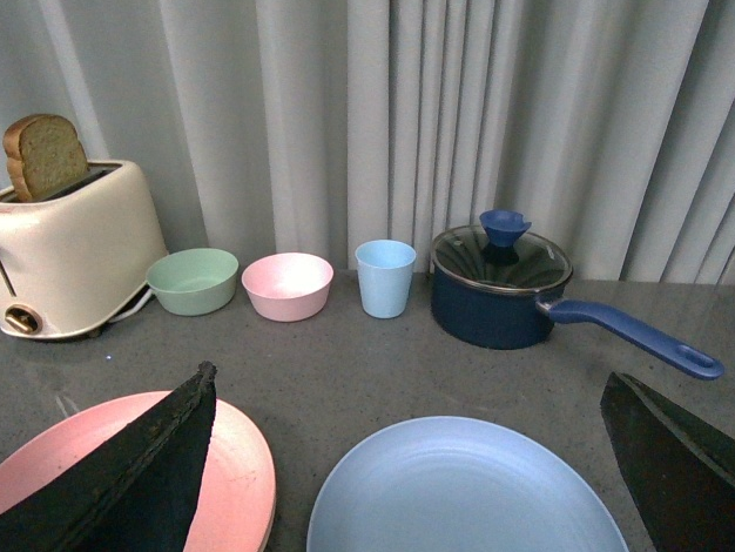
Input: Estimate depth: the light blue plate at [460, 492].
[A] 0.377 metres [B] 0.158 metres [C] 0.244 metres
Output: [A]
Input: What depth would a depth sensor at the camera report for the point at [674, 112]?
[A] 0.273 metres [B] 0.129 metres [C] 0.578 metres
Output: [C]
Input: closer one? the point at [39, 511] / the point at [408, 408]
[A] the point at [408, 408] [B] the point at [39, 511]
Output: [B]
